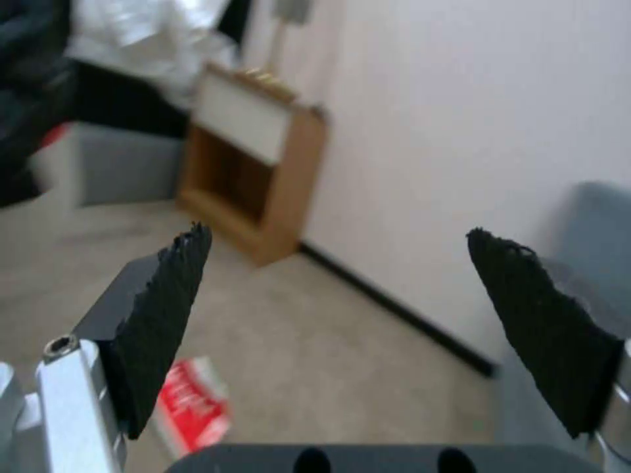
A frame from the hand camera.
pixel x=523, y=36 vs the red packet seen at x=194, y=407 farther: pixel x=523, y=36
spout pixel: not in this picture
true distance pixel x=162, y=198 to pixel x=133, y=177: 152 mm
